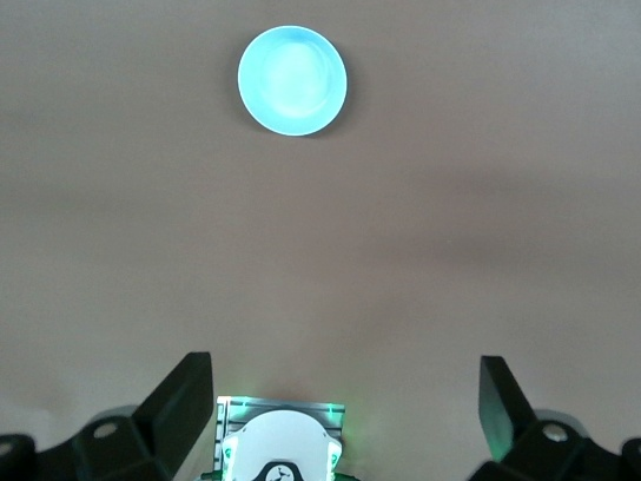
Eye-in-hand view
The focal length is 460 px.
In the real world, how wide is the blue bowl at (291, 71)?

12.0 centimeters.

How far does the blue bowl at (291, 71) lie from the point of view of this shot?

54.3 centimeters.

